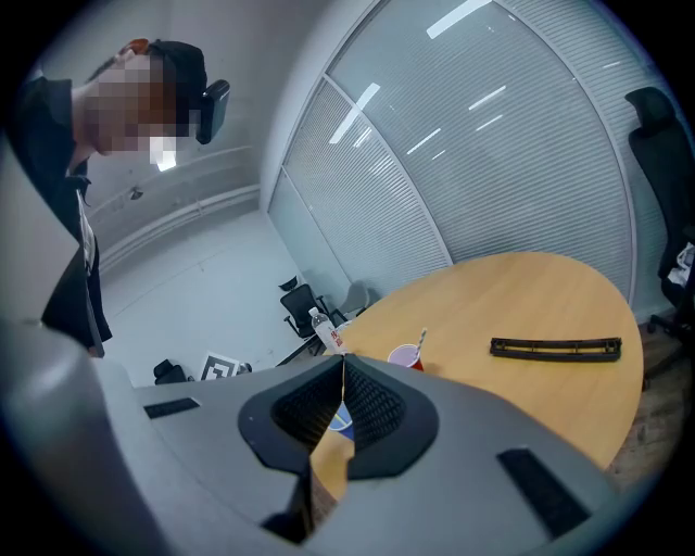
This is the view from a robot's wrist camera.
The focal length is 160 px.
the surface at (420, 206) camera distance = 922 millimetres
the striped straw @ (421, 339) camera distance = 254 millimetres
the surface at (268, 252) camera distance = 2627 millimetres
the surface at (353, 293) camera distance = 1647 millimetres
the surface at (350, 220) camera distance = 1402 millimetres
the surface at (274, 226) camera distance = 2681 millimetres
